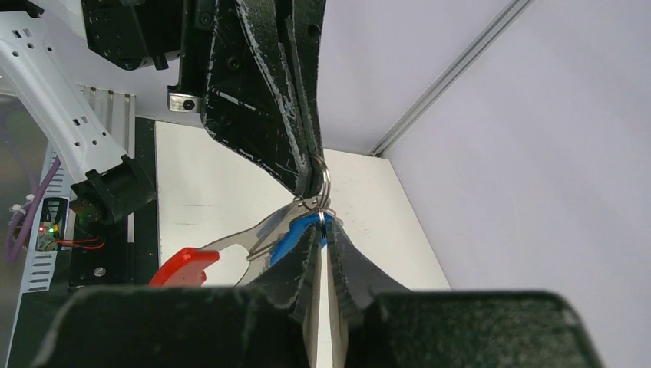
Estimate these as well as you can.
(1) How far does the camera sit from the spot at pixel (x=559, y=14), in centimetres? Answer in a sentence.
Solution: Relative to the camera, the spot at pixel (x=559, y=14) sits at a depth of 70.7 centimetres.
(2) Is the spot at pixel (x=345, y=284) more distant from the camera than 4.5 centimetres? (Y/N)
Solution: Y.
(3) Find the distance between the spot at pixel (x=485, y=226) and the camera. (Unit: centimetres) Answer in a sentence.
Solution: Along the camera's viewing axis, the spot at pixel (x=485, y=226) is 80.8 centimetres out.
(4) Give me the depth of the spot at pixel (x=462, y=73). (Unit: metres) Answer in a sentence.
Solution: The camera is separated from the spot at pixel (x=462, y=73) by 0.888 metres.
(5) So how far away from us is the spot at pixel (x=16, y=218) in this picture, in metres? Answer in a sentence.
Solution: In camera coordinates, the spot at pixel (x=16, y=218) has a depth of 0.463 metres.
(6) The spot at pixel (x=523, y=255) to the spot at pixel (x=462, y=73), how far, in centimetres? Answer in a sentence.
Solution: Going straight from the spot at pixel (x=523, y=255) to the spot at pixel (x=462, y=73) covers 48.9 centimetres.
